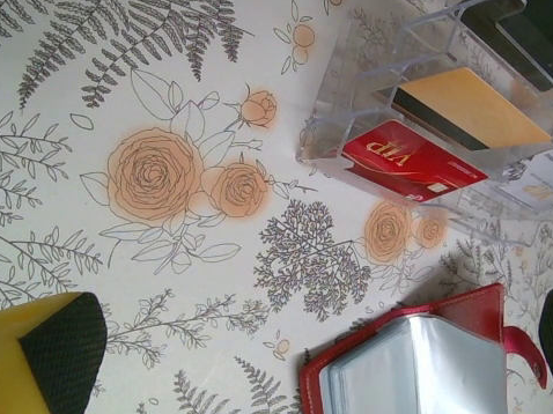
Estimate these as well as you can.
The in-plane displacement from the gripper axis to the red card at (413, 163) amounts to 5.0 centimeters right and 3.8 centimeters down.
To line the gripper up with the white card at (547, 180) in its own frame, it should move 14.1 centimeters right and 6.7 centimeters down.
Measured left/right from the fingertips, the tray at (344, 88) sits 1.4 centimeters right.
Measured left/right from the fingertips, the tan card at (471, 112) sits 7.5 centimeters right.
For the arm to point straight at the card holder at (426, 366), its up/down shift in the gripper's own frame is 18.0 centimeters down.
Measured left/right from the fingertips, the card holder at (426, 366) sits 7.0 centimeters right.
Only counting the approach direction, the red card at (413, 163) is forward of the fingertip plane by 13.8 centimeters.
